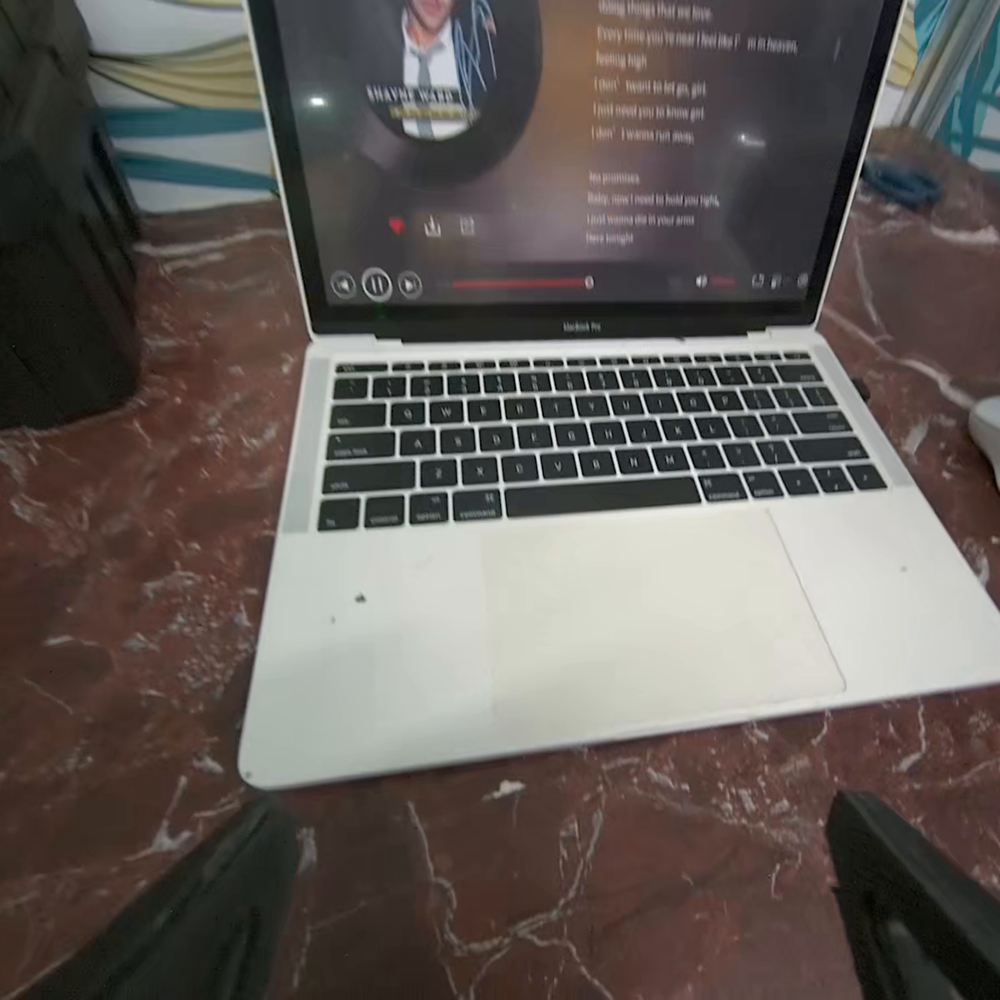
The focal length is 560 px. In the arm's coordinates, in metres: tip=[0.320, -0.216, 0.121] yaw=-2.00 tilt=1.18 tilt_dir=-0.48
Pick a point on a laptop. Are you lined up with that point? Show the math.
Laptop: at (653, 607)
Going straight down, the gripper lands at: (517, 903)
Offset right in the image ≈ 0.051 m
Offset up in the image ≈ 0.095 m
Image right, in the arm's axes = (cos(yaw), sin(yaw)) = (cos(-2.00), sin(-2.00)) = (-0.416, -0.909)
Image up, in the arm's axes = (-sin(yaw), cos(yaw)) = (0.909, -0.416)
Move = offset right * image right + offset up * image up = 0.051 * (-0.416, -0.909) + 0.095 * (0.909, -0.416) = (0.065, -0.086) m
New position = tip + move = (0.320, -0.216) + (0.065, -0.086) = (0.385, -0.302) m
Distance to move = sqrt(0.065^2 + (-0.086)^2) = 0.108 m
Lined up (within 0.02 m)? 0.108 >= 0.02, so no
